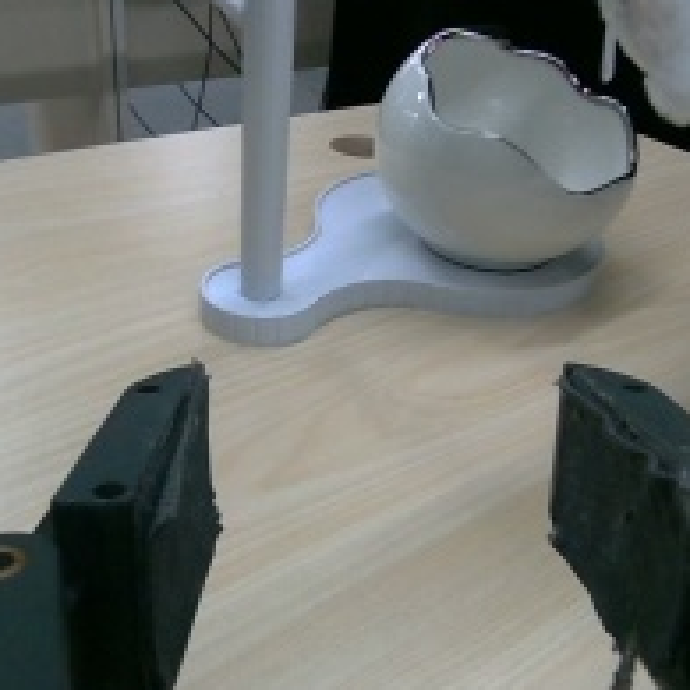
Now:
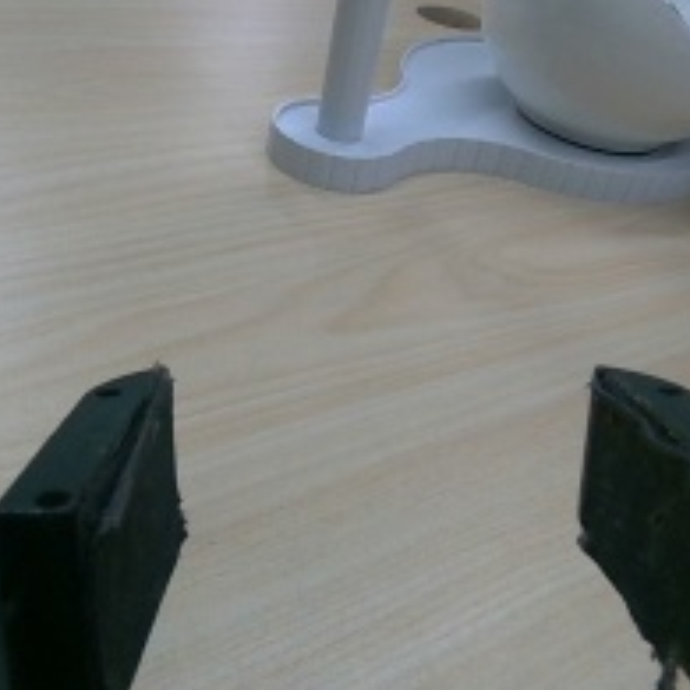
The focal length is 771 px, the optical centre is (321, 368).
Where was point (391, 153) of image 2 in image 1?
[307, 306]
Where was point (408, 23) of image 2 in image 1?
[323, 160]
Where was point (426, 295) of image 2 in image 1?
[347, 438]
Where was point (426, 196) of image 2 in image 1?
[344, 338]
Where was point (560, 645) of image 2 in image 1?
out of view
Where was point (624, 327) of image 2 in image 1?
[524, 442]
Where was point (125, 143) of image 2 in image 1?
[72, 326]
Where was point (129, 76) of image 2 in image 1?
[72, 256]
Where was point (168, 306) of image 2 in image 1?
hidden
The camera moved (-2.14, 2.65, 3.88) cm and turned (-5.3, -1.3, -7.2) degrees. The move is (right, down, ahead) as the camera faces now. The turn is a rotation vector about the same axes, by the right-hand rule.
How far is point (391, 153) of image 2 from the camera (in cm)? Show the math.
In image 1: (307, 306)
Lens distortion: small
Corrected for the turn = (307, 306) rotated by (5.3, 1.3, 7.2) degrees = (337, 233)
Disparity in y = 233 - 153 = 80 px
Pixels from centre = 233 - 368 = -135 px
Depth = (focal length * move down - pixels from centre * move ahead) / disparity = (771 * 2.65 - (-135) * 3.88) / 80 = (2043.15 - (-523.8)) / 80 = 2566.95 / 80 = 32.1 cm
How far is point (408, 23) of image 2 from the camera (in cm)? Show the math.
In image 1: (323, 160)
Lens distortion: small
Corrected for the turn = (323, 160) rotated by (5.3, 1.3, 7.2) degrees = (372, 84)
Disparity in y = 84 - 23 = 61 px
Pixels from centre = 84 - 368 = -284 px
Depth = (focal length * move down - pixels from centre * move ahead) / disparity = (771 * 2.65 - (-284) * 3.88) / 61 = (2043.15 - (-1101.92)) / 61 = 3145.07 / 61 = 51.6 cm
